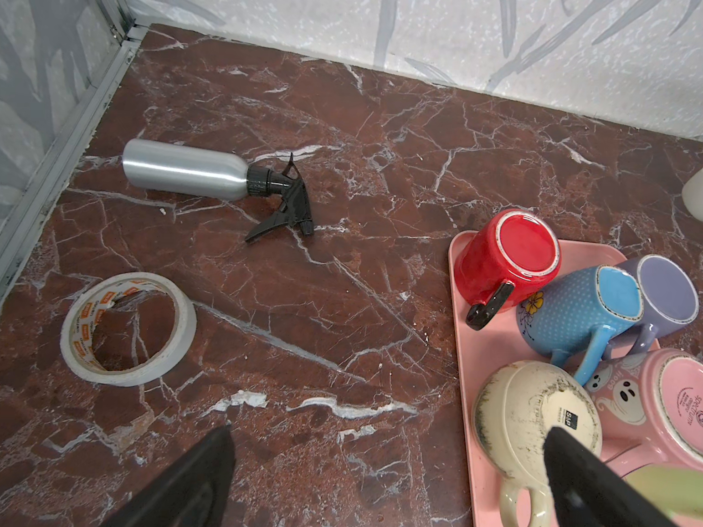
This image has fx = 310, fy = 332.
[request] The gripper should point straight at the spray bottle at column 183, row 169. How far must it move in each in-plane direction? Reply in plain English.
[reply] For the TCP to aim directly at the spray bottle at column 183, row 169, the required in-plane correction is 21.2 centimetres to the left and 3.5 centimetres up.
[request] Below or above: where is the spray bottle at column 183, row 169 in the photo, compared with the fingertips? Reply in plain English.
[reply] In the photo, the spray bottle at column 183, row 169 is above the fingertips.
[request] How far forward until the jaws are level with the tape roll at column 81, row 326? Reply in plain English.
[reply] Measured along the approach axis, the fingertips are short of the tape roll at column 81, row 326 by 16.0 centimetres.
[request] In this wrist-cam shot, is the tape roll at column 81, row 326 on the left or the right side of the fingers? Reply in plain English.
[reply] In this image, the tape roll at column 81, row 326 sits on the gripper's left.
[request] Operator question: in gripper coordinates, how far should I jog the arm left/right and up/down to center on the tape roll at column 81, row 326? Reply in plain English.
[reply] In the gripper frame, pointing the fingers straight at the tape roll at column 81, row 326 calls for a shift of 26.7 centimetres to the left and 7.0 centimetres down.
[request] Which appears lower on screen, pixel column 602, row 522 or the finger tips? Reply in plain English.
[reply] In the photo, pixel column 602, row 522 appears lower than the finger tips.
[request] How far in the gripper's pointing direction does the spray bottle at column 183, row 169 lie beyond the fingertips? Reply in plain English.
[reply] The approach-axis offset between the TCP and the spray bottle at column 183, row 169 is 27.0 centimetres.
